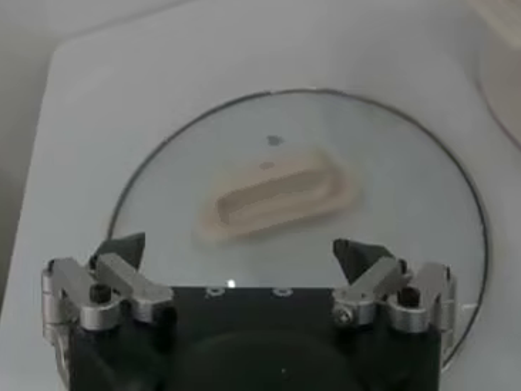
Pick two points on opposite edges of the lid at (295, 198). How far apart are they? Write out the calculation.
True span ≈ 27.2 cm
Opposite edges: (146, 160), (486, 247)
Span in the image = sqrt((486 - 146)^2 + (247 - 160)^2) = 351 px
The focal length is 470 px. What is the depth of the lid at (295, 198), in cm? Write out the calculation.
Depth = focal length * true span / span in the image = 470 * 27.2 / 351 = 36.4 cm
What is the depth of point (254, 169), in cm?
31.3
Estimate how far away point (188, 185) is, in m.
0.394
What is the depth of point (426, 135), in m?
0.362
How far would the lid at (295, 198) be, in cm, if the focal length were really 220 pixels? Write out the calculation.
Depth = focal length * true span / span in the image = 220 * 27.2 / 351 = 17.0 cm
